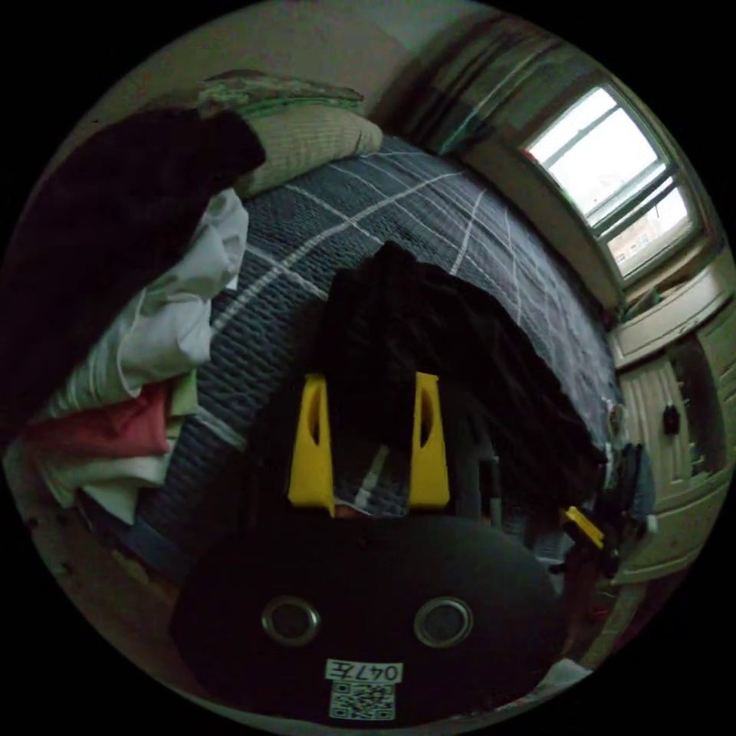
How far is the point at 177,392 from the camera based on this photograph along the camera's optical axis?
13.0 centimetres

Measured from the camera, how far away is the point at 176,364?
0.358 ft

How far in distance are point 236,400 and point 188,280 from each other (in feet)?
0.374

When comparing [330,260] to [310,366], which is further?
[330,260]

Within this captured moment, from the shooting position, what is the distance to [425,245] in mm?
413

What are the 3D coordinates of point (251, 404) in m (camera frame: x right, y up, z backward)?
(-0.113, -0.028, -0.187)

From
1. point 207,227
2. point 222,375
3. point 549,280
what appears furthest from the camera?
point 549,280

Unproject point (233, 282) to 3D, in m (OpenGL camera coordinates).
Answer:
(-0.154, 0.103, -0.202)

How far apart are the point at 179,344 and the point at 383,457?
209 millimetres

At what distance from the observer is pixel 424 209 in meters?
0.494

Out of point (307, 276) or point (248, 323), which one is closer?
point (248, 323)

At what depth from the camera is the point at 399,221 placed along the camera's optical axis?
410mm

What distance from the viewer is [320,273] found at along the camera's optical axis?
10.71 inches

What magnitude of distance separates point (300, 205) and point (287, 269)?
0.170 meters

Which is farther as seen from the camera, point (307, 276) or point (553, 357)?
point (553, 357)

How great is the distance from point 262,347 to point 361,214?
344mm

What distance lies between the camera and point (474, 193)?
36.59 inches

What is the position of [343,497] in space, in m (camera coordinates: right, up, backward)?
(-0.027, -0.120, -0.191)

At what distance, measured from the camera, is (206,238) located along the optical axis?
0.125m

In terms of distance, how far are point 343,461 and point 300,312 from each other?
173 millimetres

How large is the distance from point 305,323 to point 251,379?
0.088 m

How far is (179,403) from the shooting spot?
5.13 inches

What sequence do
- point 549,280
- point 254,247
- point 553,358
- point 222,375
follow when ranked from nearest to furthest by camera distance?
point 222,375 < point 254,247 < point 553,358 < point 549,280
